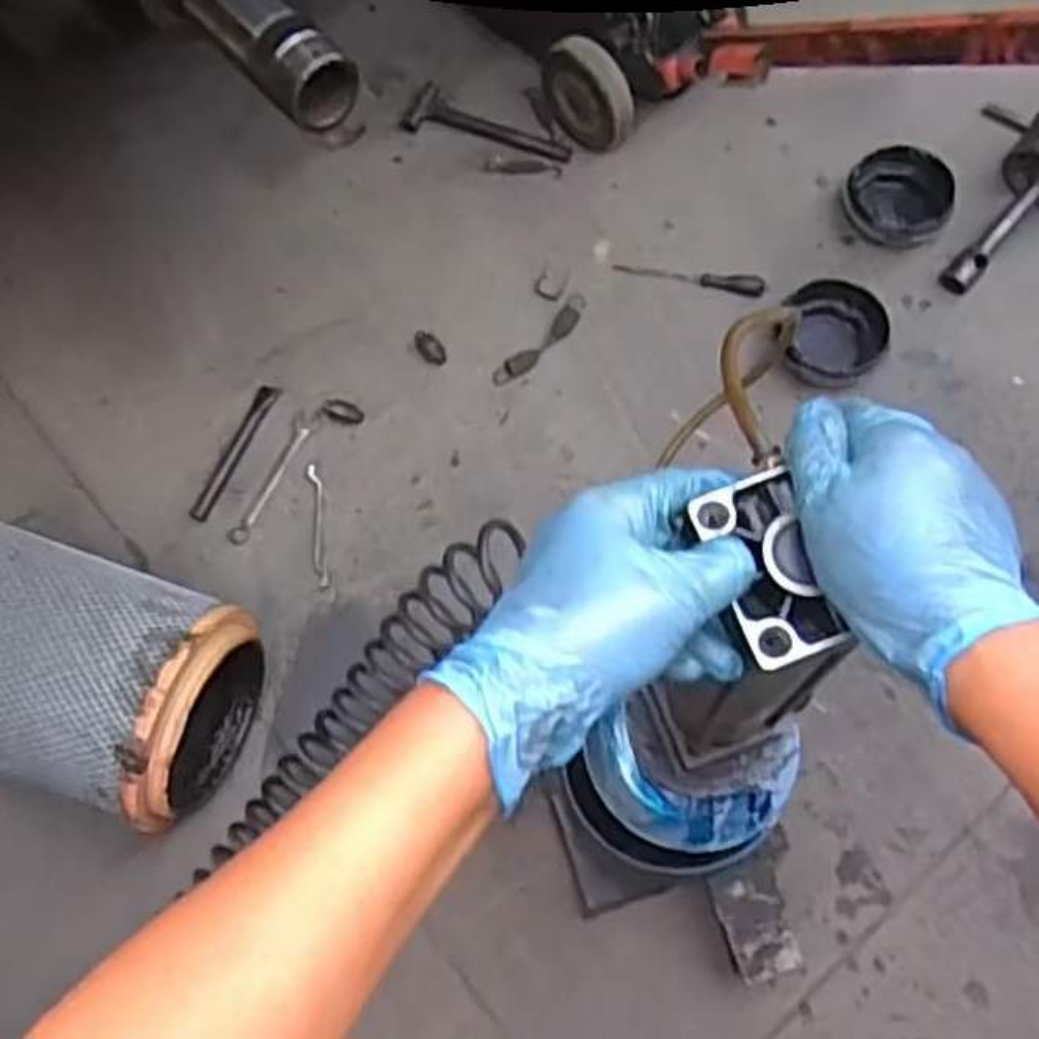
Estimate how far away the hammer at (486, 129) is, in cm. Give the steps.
Opposite edges: (415, 93), (566, 163)
Actual span across the view ≈ 27.4 cm
Apparent span = sqrt((566 - 415)^2 + (163 - 93)^2) = 166 px
Focal length ≈ 1040 px
Depth = focal length * actual span / apparent span = 1040 * 27.4 / 166 = 171.7 cm
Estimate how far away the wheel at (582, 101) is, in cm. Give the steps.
Opposite edges: (589, 37), (589, 151)
Actual span across the view ≈ 17.9 cm
Apparent span = 151 - 37 = 114 px
Depth = focal length * actual span / apparent span = 1040 * 17.9 / 114 = 163.3 cm
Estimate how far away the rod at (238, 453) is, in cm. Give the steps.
Opposite edges: (272, 386), (194, 520)
Actual span across the view ≈ 22.7 cm
Apparent span = sqrt((272 - 194)^2 + (520 - 386)^2) = 155 px
Depth = focal length * actual span / apparent span = 1040 * 22.7 / 155 = 152.3 cm
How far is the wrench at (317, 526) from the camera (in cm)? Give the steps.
Opposite edges: (314, 462), (323, 591)
Actual span across the view ≈ 18.3 cm
Apparent span = sqrt((323 - 314)^2 + (591 - 462)^2) = 129 px
Depth = focal length * actual span / apparent span = 1040 * 18.3 / 129 = 147.5 cm
